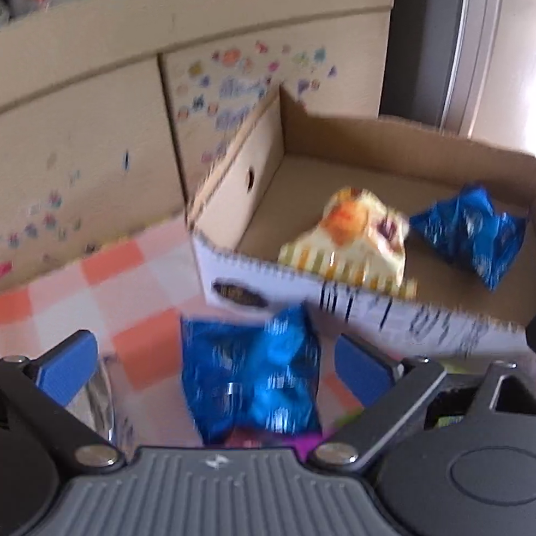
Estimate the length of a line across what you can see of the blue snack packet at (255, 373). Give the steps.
True size ≈ 7.9 cm
Opposite edges: (181, 382), (319, 367)
Apparent size = √((319 − 181)² + (382 − 367)²) = 139 px
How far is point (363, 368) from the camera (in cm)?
11.1
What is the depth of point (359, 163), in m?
0.375
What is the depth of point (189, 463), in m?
0.058
